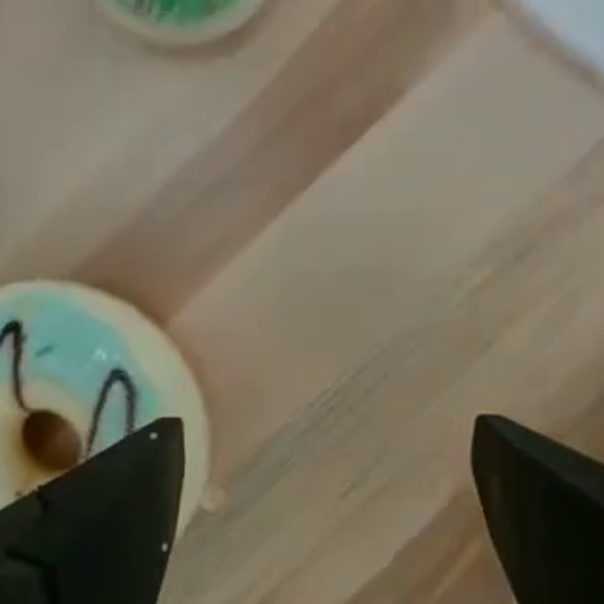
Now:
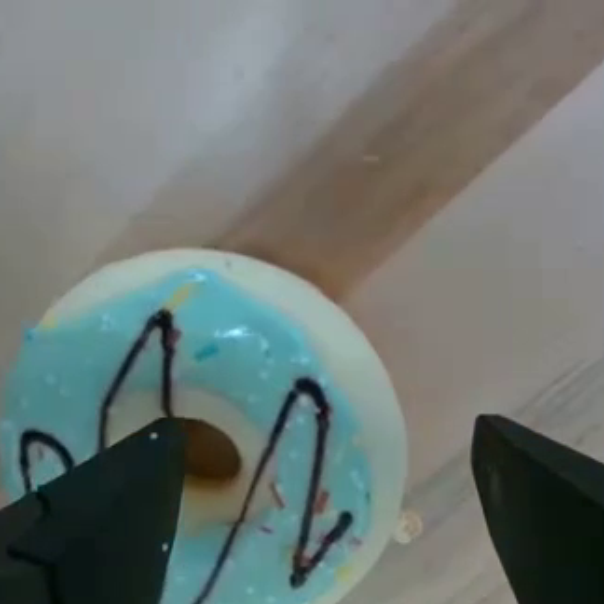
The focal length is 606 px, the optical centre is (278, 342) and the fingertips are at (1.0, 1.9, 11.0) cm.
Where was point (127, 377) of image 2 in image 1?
out of view
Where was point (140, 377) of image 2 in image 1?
out of view
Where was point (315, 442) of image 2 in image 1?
[126, 418]
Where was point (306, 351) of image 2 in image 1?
[121, 350]
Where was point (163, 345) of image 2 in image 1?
[14, 347]
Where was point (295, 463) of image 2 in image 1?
[112, 434]
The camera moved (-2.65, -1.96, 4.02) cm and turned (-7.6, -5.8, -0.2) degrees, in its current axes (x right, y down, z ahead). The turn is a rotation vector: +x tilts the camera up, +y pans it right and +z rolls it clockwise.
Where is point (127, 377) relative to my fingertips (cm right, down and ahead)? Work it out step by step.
Match in image 1: out of view, so can't triangulate
Estimated depth: about 11.0 cm
Right of the camera = (x - centre x) * depth / focal length = (127 - 278) * 11.0 / 606 = -2.7 cm
Down from the camera = (y - centre y) * depth / focal length = (377 - 342) * 11.0 / 606 = 0.6 cm
Offset = (right, down, depth) - fingertips = (-2.7, 0.6, 11.0) - (1.0, 1.9, 11.0) = (-3.7, -1.3, 0.0) cm
Between the fingers? maybe
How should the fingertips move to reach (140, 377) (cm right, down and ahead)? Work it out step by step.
Match in image 1: out of view, so can't triangulate
Estimated depth: about 10.9 cm
Right of the camera = (x - centre x) * depth / focal length = (140 - 278) * 10.9 / 606 = -2.5 cm
Down from the camera = (y - centre y) * depth / focal length = (377 - 342) * 10.9 / 606 = 0.6 cm
Offset = (right, down, depth) - fingertips = (-2.5, 0.6, 10.9) - (1.0, 1.9, 11.0) = (-3.5, -1.3, -0.1) cm
Between the fingers? maybe
